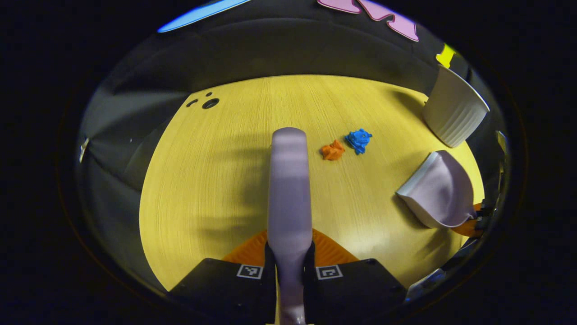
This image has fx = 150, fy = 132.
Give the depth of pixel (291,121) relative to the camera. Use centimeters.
Maybe 28.2 cm.
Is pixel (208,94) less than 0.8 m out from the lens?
Yes
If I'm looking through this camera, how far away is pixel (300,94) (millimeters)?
Approximately 337 mm.
